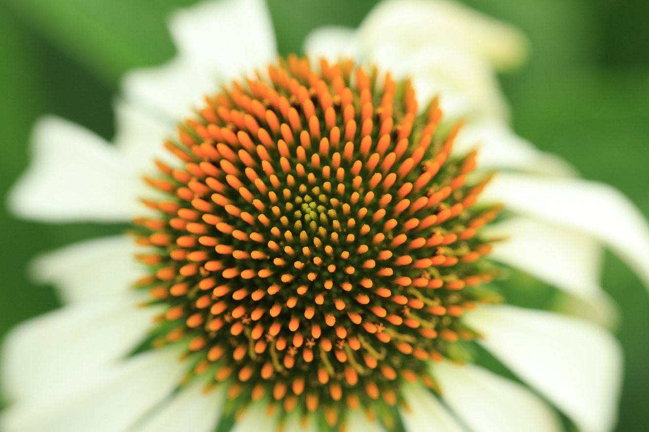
So how far away from us is point <60, 179> in this picture? (in m)
0.111
Camera distance of the white petal @ <557, 360>? (in m)
0.100
Compute the norm of the vector from point <60, 179> to the white petal @ <557, 360>. (in m)
0.055
Which sits in front relative to the camera, point <636, 11> or point <294, 132>?
point <294, 132>
